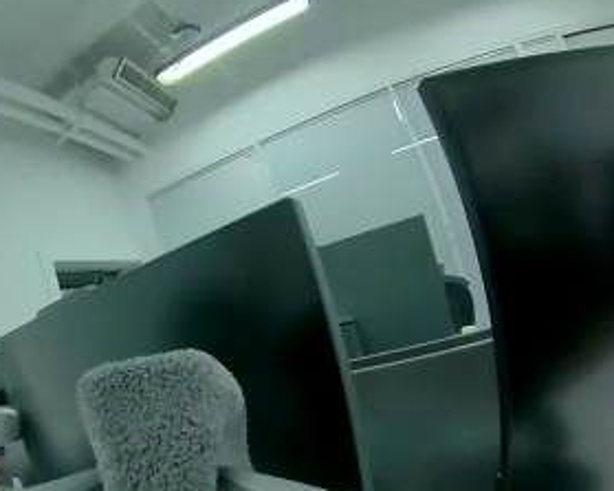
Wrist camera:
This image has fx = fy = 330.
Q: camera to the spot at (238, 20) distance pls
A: about 7.4 feet
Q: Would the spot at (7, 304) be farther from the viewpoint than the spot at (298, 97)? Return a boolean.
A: false
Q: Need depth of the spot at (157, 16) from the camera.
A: about 8.1 feet
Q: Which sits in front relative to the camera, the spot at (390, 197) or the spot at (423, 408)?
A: the spot at (423, 408)
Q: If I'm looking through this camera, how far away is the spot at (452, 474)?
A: about 1.4 feet
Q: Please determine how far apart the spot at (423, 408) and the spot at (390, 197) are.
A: about 8.7 feet
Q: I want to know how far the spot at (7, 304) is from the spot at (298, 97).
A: about 9.6 feet
